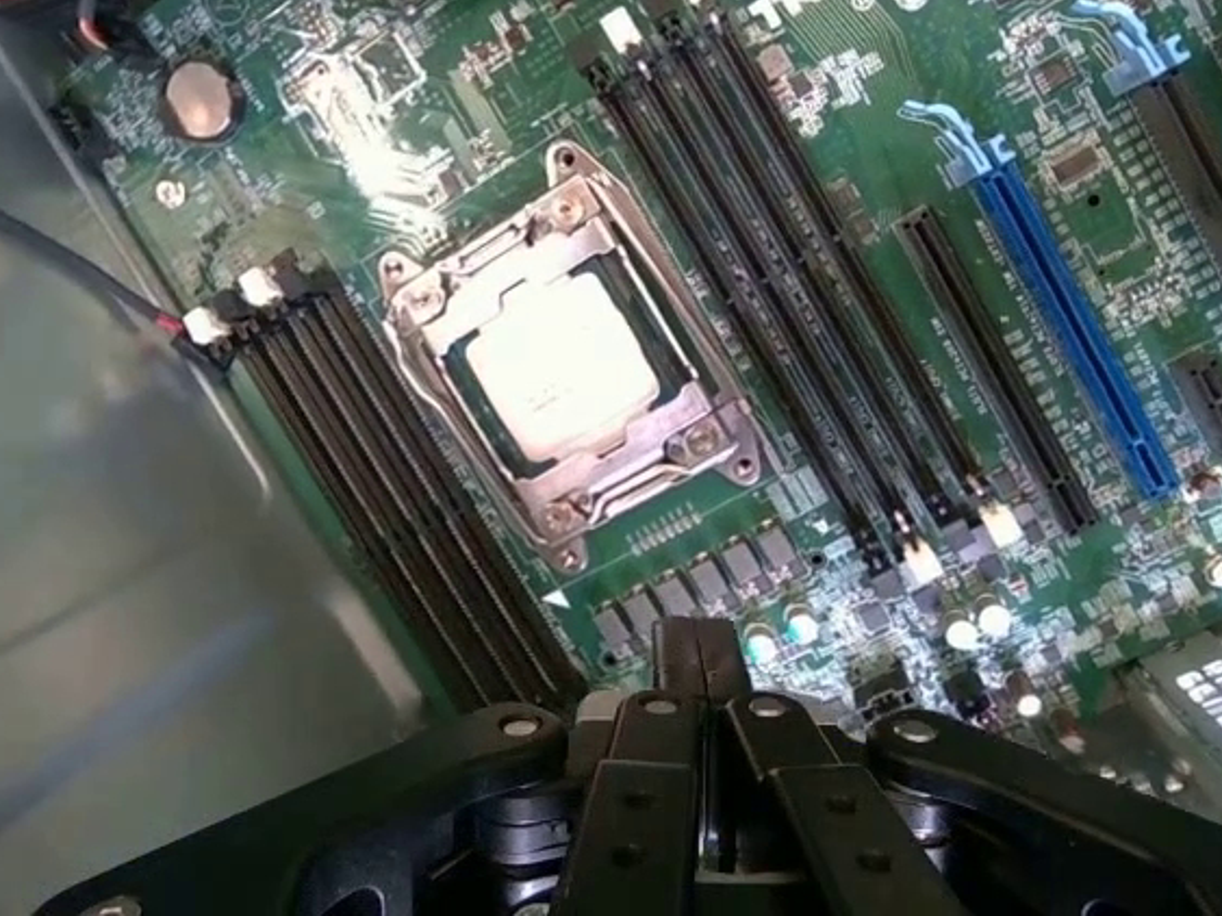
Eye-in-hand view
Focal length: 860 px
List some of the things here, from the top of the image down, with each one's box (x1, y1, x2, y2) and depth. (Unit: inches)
1. black PCIe slot: [705, 9, 990, 501], 8.3 in
2. black PCIe slot: [582, 54, 888, 567], 8.6 in
3. black PCIe slot: [645, 56, 912, 532], 8.5 in
4. blue PCIe slot: [905, 104, 1179, 499], 7.9 in
5. black PCIe slot: [901, 208, 1098, 534], 8.1 in
6. black PCIe slot: [239, 260, 584, 710], 9.6 in
7. black RAM slot: [319, 276, 584, 699], 9.7 in
8. black RAM slot: [291, 302, 556, 695], 9.5 in
9. black RAM slot: [239, 343, 499, 710], 10.0 in

